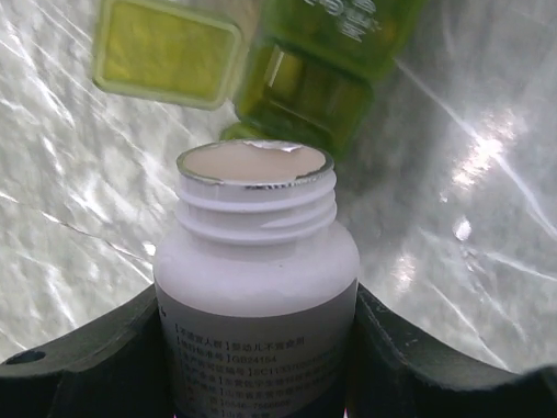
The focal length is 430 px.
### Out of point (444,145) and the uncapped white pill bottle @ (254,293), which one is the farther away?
point (444,145)

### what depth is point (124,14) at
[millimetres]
116 mm

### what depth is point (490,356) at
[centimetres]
19 cm

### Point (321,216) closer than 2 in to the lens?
no

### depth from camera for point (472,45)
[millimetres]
134 mm

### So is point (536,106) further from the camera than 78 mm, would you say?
yes

